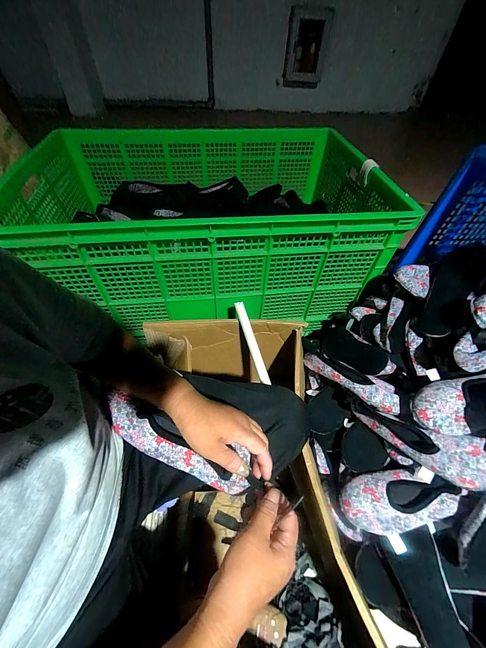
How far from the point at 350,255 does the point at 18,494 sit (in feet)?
2.480

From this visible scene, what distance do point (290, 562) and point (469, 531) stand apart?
0.399 metres

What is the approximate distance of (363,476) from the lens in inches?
20.60

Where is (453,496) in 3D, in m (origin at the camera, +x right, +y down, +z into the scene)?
(0.396, 0.324, 0.486)

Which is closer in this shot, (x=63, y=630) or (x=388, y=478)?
(x=63, y=630)

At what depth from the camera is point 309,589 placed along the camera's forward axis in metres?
0.550

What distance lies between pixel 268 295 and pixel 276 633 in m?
0.736

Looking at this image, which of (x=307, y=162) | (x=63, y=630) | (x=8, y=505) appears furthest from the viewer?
(x=307, y=162)

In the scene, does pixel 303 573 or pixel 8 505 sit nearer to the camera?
pixel 8 505

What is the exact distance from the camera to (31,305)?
249 millimetres

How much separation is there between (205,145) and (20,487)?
43.01 inches

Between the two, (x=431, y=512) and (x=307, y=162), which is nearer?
(x=431, y=512)

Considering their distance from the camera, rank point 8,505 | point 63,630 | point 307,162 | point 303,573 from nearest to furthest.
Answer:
point 8,505
point 63,630
point 303,573
point 307,162

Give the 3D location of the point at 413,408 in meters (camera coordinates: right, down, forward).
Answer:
(0.331, 0.164, 0.502)

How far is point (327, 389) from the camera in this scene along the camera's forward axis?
2.243 ft

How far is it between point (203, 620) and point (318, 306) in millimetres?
753

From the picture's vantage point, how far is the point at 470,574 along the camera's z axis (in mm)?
469

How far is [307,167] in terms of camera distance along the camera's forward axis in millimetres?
1101

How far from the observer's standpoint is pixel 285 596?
0.552 m

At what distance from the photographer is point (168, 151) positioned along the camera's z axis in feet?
3.171

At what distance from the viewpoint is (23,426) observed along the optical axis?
0.219 metres

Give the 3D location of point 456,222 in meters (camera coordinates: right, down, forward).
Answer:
(0.552, -0.263, 0.668)

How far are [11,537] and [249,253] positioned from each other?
1.959ft
